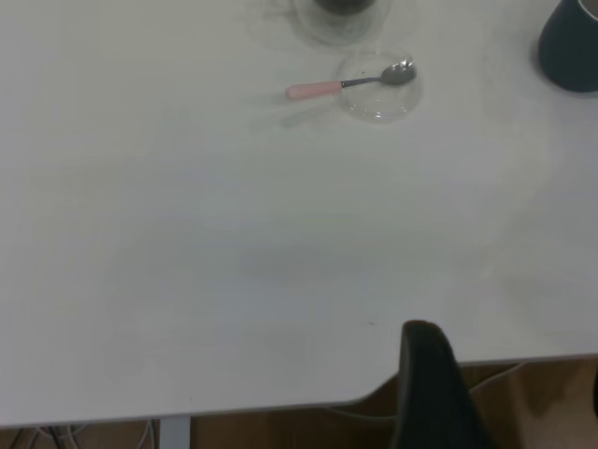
Q: How do point (145, 434) and point (293, 337) compare, which is closer to the camera?
A: Point (293, 337).
Q: Give me the depth of point (244, 279).
A: 493 mm.
Q: Report the depth value at point (436, 189).
A: 538 mm or so.
Q: Is it point (147, 105) or point (366, 303) that's farther from the camera?
A: Point (147, 105) is the more distant one.
Q: distance from camera to point (13, 267)?
A: It's about 491 mm away.
Q: Can you estimate how far point (13, 267) is from point (145, 434)?
A: Somewhere around 758 mm.
